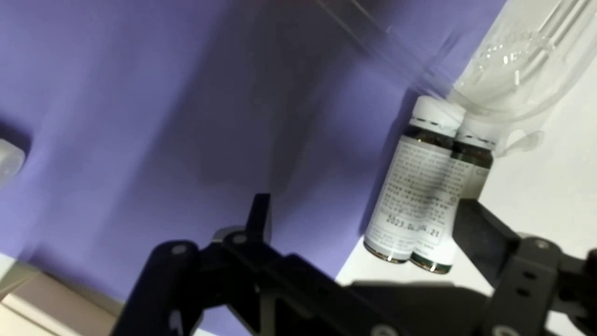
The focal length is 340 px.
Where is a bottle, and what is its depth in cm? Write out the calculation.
Pixel: (423, 150)
Edge pixels: (383, 259), (443, 101)
Span in the image = √((443 − 383)² + (259 − 101)²) = 169 px
Actual span ≈ 8.4 cm
Depth = focal length × actual span ÷ span in the image = 340 × 8.4 ÷ 169 = 16.9 cm
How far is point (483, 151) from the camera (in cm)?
16.2
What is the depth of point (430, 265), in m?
0.17
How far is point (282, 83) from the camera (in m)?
0.16
